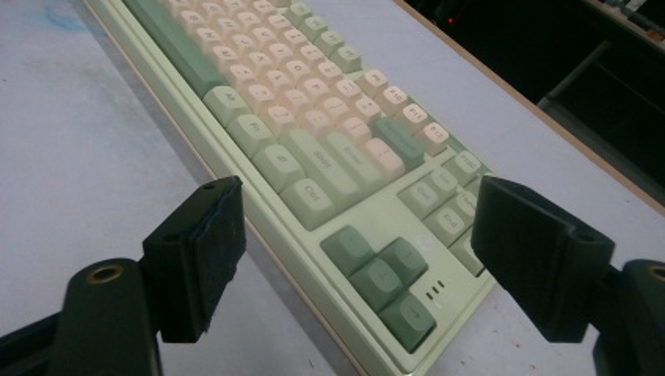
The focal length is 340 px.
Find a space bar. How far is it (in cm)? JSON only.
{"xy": [199, 72], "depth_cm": 18.3}
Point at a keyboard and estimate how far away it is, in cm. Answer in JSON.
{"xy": [294, 118], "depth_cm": 18.6}
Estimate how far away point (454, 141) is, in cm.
23.1
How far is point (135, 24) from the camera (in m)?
0.200
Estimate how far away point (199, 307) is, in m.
0.070
